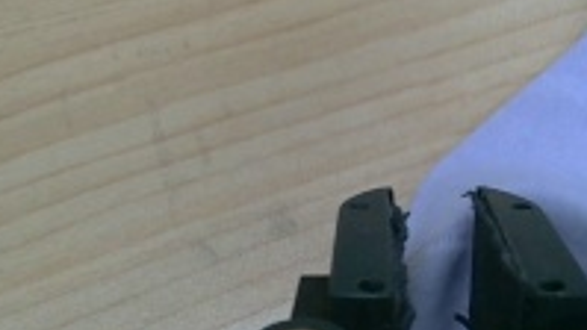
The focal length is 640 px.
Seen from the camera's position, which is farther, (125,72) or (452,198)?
(125,72)

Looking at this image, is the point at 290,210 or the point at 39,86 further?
the point at 39,86

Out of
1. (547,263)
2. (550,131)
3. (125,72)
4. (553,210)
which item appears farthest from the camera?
(125,72)

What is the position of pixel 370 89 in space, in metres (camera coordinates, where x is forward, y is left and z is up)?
(0.149, -0.018, 0.017)

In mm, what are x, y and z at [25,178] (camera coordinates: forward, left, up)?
(146, 58, -3)

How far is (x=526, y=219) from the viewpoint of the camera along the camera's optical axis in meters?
0.085

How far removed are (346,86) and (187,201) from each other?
4.5 centimetres

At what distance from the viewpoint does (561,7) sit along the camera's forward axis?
0.509 ft

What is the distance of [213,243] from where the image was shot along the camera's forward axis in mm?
134

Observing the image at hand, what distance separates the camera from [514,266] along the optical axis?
75mm

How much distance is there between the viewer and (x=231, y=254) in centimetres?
13.3

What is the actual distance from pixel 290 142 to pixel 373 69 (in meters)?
0.027

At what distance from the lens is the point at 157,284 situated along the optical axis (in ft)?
0.431

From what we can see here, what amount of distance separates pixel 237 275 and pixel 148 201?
26 millimetres

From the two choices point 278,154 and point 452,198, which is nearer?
point 452,198

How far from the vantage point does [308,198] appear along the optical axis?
0.137 meters

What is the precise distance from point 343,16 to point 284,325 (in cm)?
10.4

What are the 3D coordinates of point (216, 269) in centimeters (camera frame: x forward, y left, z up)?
(13.2, 1.5, -2.1)

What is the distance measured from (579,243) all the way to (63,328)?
99mm

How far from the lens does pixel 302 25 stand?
0.160 meters

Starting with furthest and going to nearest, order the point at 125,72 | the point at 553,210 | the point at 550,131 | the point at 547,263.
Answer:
the point at 125,72 → the point at 550,131 → the point at 553,210 → the point at 547,263

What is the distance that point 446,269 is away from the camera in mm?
98
